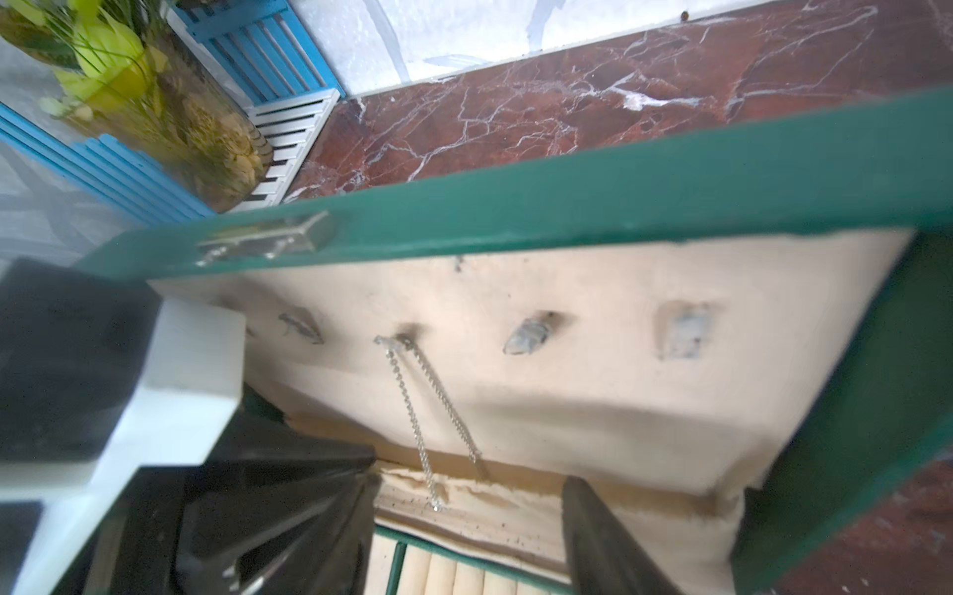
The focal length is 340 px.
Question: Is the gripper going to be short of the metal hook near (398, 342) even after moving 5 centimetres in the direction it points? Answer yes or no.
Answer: No.

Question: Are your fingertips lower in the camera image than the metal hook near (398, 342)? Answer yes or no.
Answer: Yes.

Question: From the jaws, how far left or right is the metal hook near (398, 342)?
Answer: Left: 2.3 centimetres.

